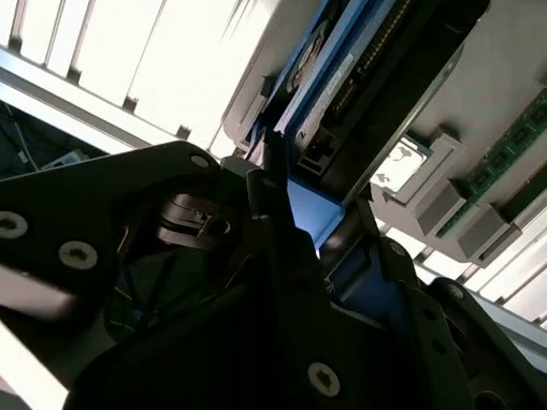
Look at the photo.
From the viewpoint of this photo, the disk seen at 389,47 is 12 cm away.
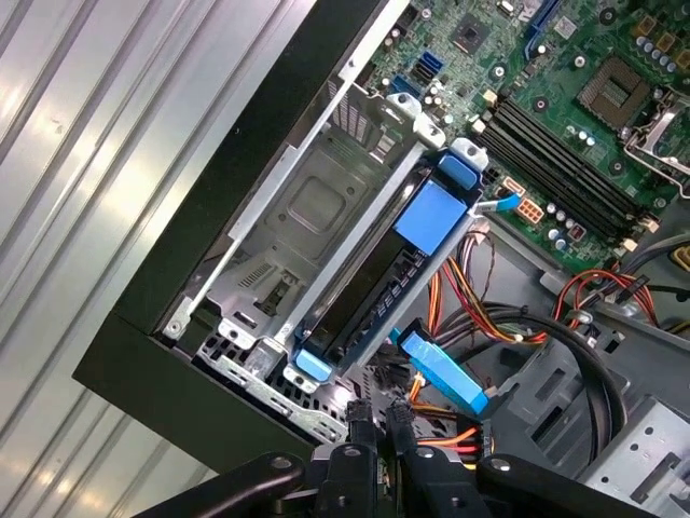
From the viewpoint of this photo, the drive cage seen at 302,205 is 34 cm away.
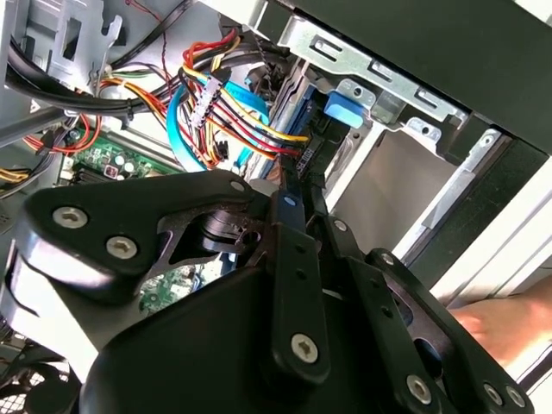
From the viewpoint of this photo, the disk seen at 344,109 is 15 cm away.
